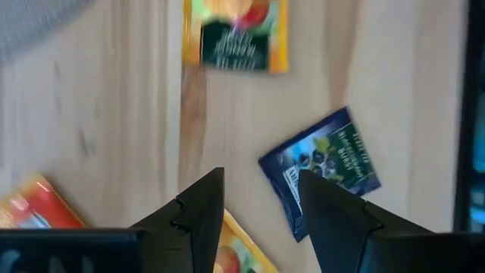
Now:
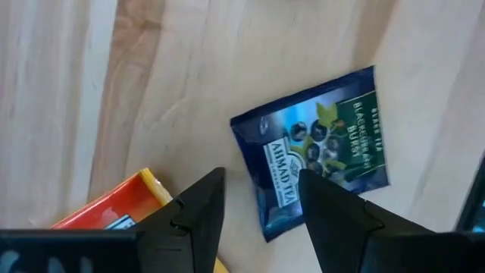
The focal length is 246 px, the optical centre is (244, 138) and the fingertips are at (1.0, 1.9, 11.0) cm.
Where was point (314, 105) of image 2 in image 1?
[311, 140]
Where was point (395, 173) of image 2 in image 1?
[384, 176]
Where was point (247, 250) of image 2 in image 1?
[286, 251]
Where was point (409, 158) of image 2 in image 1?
[393, 163]
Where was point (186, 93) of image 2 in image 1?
[227, 149]
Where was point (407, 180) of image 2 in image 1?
[396, 179]
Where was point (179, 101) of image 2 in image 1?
[223, 155]
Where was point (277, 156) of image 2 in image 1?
[293, 178]
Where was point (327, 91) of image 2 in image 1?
[319, 128]
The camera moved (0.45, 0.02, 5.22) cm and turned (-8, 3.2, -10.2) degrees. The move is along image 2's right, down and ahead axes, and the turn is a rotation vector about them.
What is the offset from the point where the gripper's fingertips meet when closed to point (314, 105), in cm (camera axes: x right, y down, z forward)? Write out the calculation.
Same point in image 1: (311, 140)
Lens distortion: small, but the parallax is too slight for a reliable depth
Depth ≈ 10.9 cm
Right of the camera = (x - centre x) × depth / focal length = (314 - 244) × 10.9 / 246 = 3.1 cm
Down from the camera = (y - centre y) × depth / focal length = (105 - 138) × 10.9 / 246 = -1.5 cm
From the fingertips = (right, down, depth) - fingertips = (3.1, -1.5, 10.9) - (1.0, 1.9, 11.0) = (2.1, -3.4, -0.1) cm
Is that point where the fingertips would close? no
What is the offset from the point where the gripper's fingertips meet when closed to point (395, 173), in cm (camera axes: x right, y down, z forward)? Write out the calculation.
Same point in image 1: (384, 176)
Lens distortion: small
Without the rotation = (384, 176) rotated by (8, -3.2, 10.2) degrees = (359, 163)
Shift in x = 359 - 395 = -36 px
Pixels from centre = 359 - 244 = 115 px
Depth = (focal length × move right - pixels from centre × move ahead) / shift = (246 × 0.45 - 115 × 5.22) / (-36) = (110.7 - 600.3) / (-36) = -489.6 / (-36) = 13.6 cm
Right of the camera ≈ 8.5 cm
Down from the camera ≈ 1.9 cm
From the fingertips = (right, down, depth) - fingertips = (8.5, 1.9, 13.6) - (1.0, 1.9, 11.0) = (7.5, 0.0, 2.6) cm
Is that point where the fingertips would close? no
